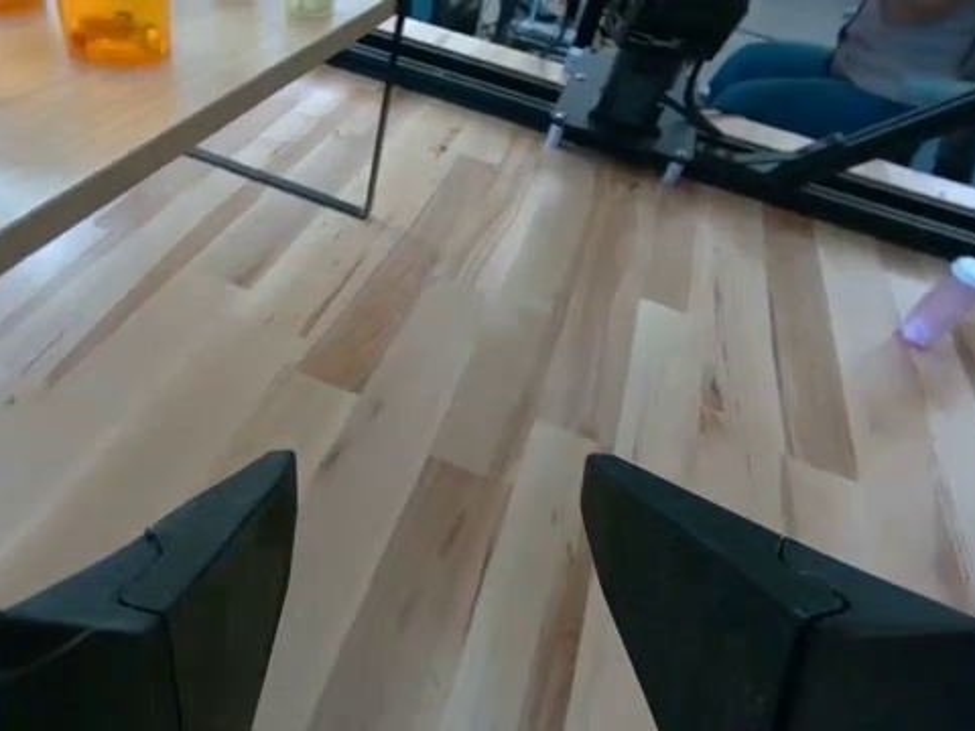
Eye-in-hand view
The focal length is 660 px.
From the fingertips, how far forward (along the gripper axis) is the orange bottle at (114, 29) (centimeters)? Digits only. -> 17.1
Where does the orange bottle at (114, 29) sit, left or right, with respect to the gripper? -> left
